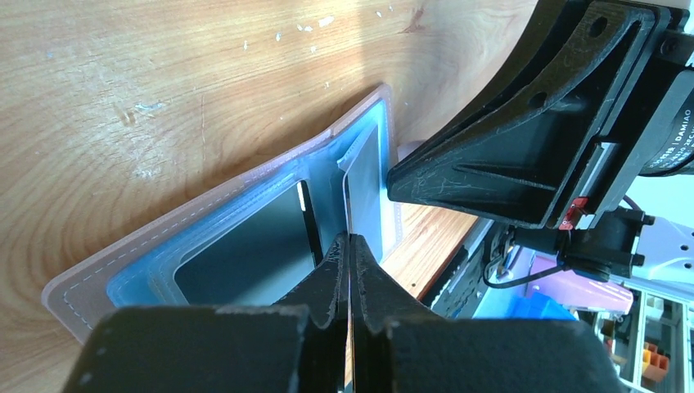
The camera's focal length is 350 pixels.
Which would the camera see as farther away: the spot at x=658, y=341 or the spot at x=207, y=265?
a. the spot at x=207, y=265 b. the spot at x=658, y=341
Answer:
b. the spot at x=658, y=341
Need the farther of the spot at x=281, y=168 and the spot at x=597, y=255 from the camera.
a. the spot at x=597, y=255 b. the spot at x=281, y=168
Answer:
a. the spot at x=597, y=255
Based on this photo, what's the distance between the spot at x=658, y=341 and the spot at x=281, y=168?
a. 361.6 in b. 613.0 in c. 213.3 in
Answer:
c. 213.3 in
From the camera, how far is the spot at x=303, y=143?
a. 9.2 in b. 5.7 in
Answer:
b. 5.7 in
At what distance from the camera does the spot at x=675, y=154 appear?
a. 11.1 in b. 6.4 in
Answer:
b. 6.4 in
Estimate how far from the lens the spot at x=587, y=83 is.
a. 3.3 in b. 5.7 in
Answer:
b. 5.7 in
